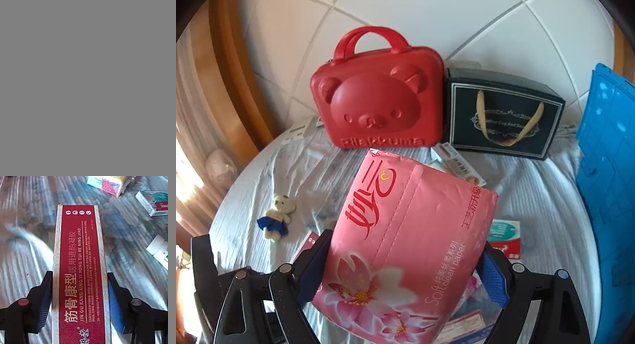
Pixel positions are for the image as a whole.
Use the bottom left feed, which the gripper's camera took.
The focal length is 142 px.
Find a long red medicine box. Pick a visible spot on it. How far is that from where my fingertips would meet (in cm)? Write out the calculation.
Where the fingertips would meet: pixel (77, 276), depth ≈ 13.1 cm
Long red medicine box: pixel (80, 279), depth ≈ 10.6 cm
Ahead = object depth - fingertip depth = 10.6 - 13.1 = -2.5 cm
Right of the fingertips ≈ 0.2 cm
Down from the fingertips ≈ -0.4 cm
Distance = sqrt(ahead^2 + right^2 + down^2) = sqrt((-2.5)^2 + 0.2^2 + (-0.4)^2) = 2.5 cm
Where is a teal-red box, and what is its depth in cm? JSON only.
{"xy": [159, 203], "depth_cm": 27.5}
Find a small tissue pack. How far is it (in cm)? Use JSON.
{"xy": [108, 178], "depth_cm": 28.0}
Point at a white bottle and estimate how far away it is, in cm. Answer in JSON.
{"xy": [165, 253], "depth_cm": 18.8}
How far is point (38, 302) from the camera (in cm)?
7.6
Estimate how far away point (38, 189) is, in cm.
30.4
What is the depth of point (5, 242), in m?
0.21
